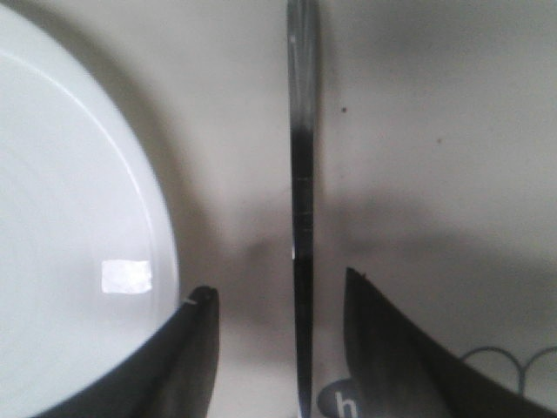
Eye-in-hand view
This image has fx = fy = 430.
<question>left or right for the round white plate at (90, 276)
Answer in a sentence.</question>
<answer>For alignment with the round white plate at (90, 276), the direction of travel is left.</answer>
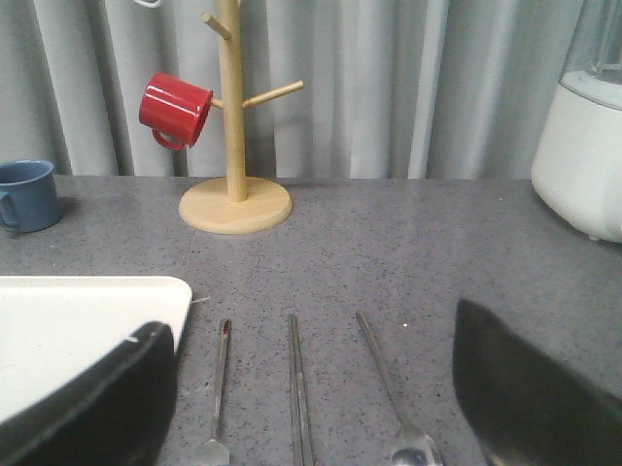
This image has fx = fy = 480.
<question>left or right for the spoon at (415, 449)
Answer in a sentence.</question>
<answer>For alignment with the spoon at (415, 449), the direction of travel is right.</answer>
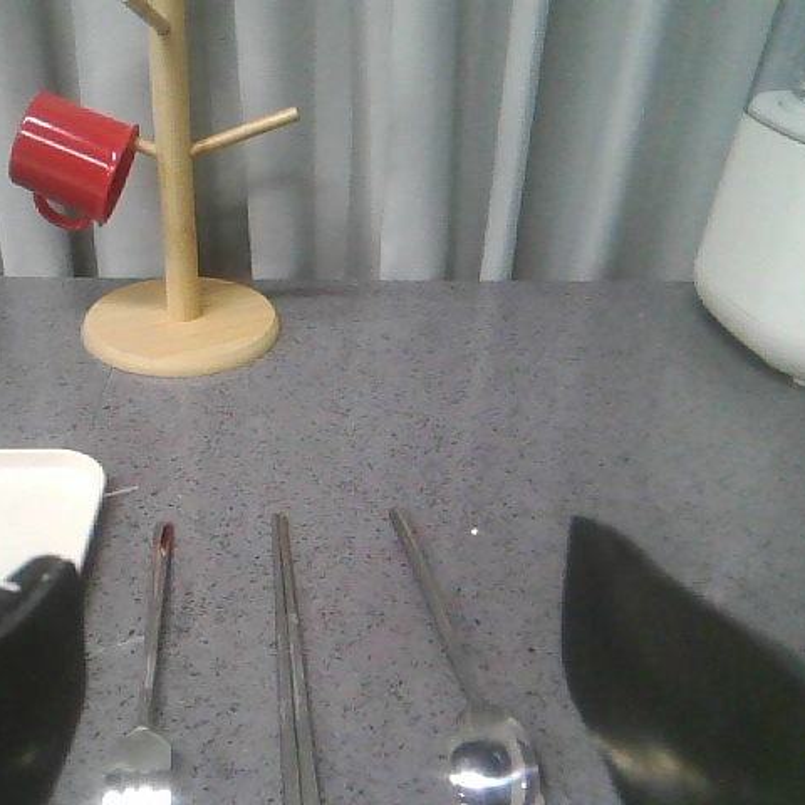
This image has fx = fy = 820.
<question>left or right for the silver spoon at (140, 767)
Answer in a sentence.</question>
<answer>For alignment with the silver spoon at (140, 767), the direction of travel is left.</answer>
